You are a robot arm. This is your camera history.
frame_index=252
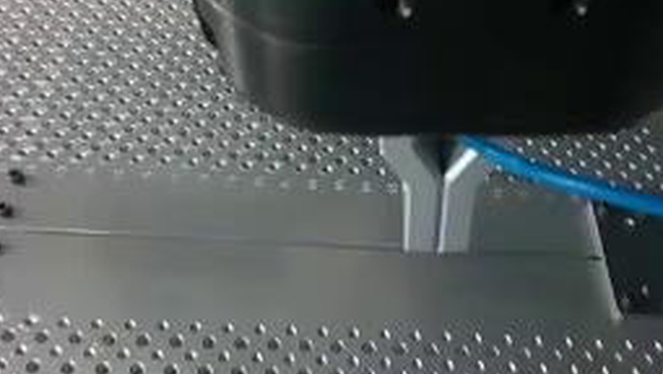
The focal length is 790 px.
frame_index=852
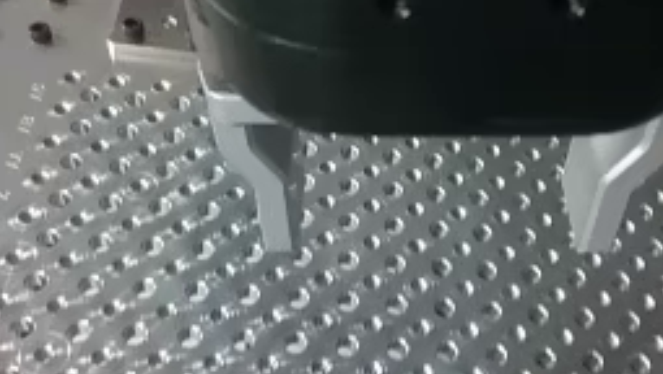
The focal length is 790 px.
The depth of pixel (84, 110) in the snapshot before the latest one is 62.4 centimetres.
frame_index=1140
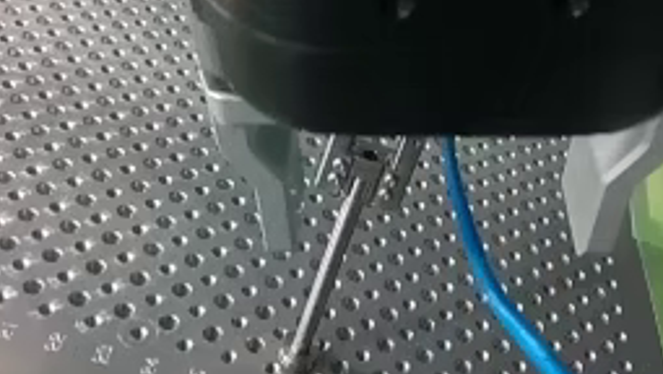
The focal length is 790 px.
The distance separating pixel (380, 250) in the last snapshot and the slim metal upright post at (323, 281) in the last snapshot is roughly 10.7 centimetres.
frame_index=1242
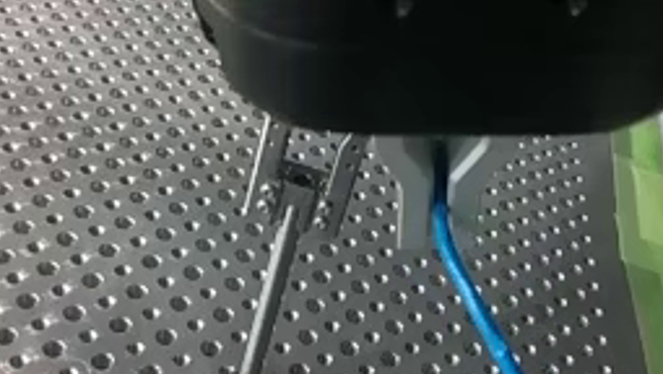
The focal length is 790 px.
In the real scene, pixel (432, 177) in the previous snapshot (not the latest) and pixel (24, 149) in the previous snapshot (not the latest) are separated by 23.2 centimetres, point to point.
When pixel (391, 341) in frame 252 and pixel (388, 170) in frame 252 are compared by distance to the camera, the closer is pixel (391, 341) in frame 252.
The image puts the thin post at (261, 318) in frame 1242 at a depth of 29.8 centimetres.
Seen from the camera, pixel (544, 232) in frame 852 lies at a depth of 35.0 centimetres.
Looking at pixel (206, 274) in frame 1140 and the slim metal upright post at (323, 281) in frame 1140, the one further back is pixel (206, 274) in frame 1140.
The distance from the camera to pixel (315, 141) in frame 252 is 61.8 centimetres.
